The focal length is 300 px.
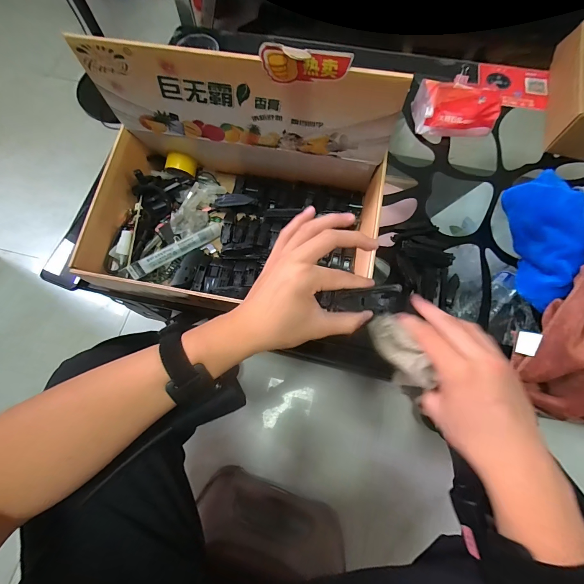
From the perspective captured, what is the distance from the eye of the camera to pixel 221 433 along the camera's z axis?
802mm

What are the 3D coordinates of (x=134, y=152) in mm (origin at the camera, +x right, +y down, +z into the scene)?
(-271, -239, 517)

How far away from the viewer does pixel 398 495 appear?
0.79 m

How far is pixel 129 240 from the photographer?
495mm

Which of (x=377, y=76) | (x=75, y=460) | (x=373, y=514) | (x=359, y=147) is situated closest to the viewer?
(x=75, y=460)

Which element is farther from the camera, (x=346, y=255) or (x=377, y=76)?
(x=346, y=255)

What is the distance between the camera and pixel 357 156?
44.7cm

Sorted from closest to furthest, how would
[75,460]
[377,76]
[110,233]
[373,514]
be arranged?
[75,460], [377,76], [110,233], [373,514]

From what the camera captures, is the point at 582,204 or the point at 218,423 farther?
the point at 218,423

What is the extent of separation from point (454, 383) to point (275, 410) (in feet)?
2.28

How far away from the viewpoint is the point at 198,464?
30.18 inches

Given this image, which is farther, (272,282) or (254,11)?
(254,11)

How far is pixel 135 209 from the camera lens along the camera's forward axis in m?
0.52

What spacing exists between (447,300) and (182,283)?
419 millimetres

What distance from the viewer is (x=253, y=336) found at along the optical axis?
0.26 meters

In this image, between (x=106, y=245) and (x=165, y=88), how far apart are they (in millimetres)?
250

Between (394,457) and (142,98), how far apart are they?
96.9 centimetres

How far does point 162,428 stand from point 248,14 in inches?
77.70

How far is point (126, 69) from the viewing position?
396mm

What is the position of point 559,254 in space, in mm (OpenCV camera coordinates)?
(396, -56, 446)

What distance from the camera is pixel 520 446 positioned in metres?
0.22

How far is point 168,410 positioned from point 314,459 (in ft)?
2.29

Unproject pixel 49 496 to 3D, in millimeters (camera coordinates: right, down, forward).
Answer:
(-187, 158, 232)
